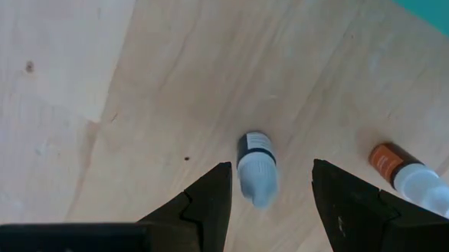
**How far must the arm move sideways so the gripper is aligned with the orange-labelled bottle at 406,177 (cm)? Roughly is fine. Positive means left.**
-6

